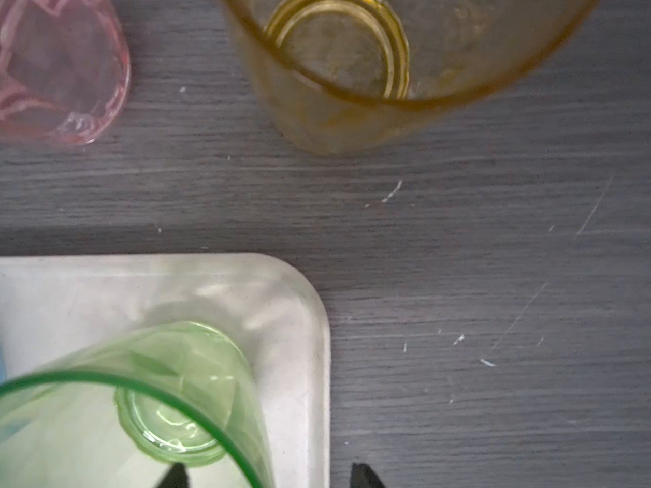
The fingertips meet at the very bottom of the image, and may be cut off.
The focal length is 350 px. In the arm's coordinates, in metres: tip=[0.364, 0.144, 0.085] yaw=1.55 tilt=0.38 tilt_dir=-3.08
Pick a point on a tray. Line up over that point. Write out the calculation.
Tray: pixel (52, 306)
Where the gripper would land: (285, 383)
Error right in the picture ≈ -0.108 m
Error up in the picture ≈ 0.033 m
Picture right, in the arm's axes = (cos(yaw), sin(yaw)) = (cos(1.55), sin(1.55)) = (0.021, 1.000)
Picture up, in the arm's axes = (-sin(yaw), cos(yaw)) = (-1.000, 0.021)
Move = error right × picture right + error up × picture up = -0.108 × (0.021, 1.000) + 0.033 × (-1.000, 0.021) = (-0.035, -0.107) m
New position = tip + move = (0.364, 0.144) + (-0.035, -0.107) = (0.329, 0.037) m
Length of the move = √((-0.035)² + (-0.107)²) = 0.113 m
Lined up already (within 0.02 m)? 0.113 ≥ 0.02, so no
